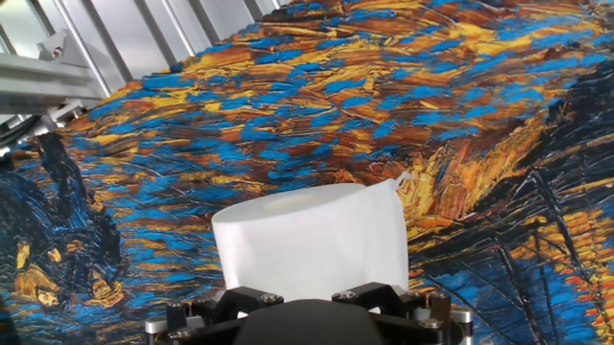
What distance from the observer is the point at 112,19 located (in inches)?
13.87

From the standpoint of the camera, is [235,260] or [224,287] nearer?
[235,260]

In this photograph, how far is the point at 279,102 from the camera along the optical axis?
0.35 m

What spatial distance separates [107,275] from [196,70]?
7.63 inches

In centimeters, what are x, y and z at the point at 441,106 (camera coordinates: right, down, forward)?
(10.3, -5.5, 33.9)

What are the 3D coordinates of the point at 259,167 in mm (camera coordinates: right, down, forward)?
(-42, -9, 356)

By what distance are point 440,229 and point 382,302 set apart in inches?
8.10

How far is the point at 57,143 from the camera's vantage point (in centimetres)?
36.7

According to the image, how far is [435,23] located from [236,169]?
0.19 metres

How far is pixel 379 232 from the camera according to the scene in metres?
0.28

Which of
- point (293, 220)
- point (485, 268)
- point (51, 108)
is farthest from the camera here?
point (485, 268)

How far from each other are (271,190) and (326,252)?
0.11 meters

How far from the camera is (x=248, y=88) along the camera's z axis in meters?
0.35

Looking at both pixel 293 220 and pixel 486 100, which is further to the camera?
pixel 486 100

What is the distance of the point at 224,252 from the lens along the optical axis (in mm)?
274

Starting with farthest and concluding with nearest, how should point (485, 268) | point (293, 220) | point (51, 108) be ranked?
point (485, 268) → point (51, 108) → point (293, 220)

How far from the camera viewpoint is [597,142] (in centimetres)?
33.3

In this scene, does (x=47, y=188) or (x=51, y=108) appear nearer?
(x=51, y=108)

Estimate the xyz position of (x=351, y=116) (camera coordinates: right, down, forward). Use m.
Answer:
(0.033, -0.049, 0.345)

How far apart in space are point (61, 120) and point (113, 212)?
0.279ft

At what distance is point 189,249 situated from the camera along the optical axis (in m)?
0.37

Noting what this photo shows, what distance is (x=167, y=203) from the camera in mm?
366

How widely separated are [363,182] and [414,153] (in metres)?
0.05
